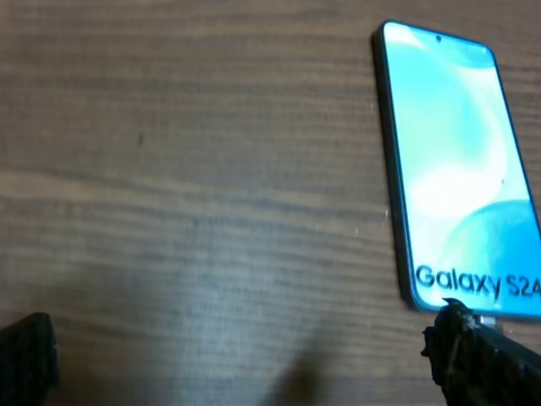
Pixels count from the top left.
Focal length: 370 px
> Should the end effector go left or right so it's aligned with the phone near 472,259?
right
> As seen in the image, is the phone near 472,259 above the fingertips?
yes
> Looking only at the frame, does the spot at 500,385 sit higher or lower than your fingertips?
lower
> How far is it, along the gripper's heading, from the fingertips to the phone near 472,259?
about 62 millimetres
